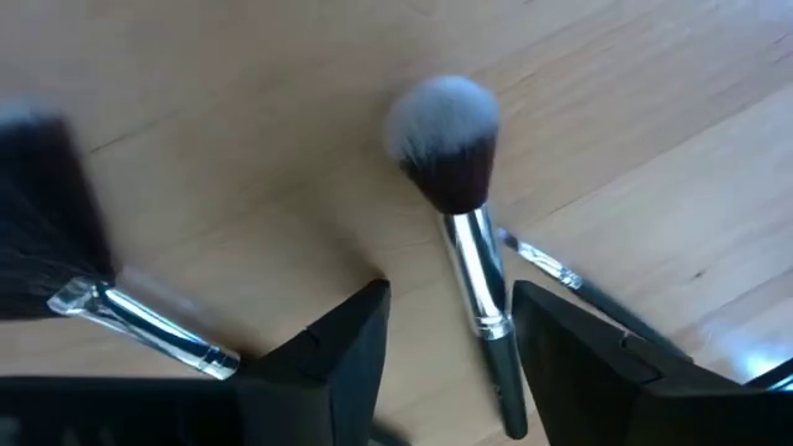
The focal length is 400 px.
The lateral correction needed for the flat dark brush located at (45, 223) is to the left.
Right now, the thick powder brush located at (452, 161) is 4.1 centimetres from the gripper tips.
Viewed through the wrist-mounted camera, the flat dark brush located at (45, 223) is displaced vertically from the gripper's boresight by 3.2 centimetres up.
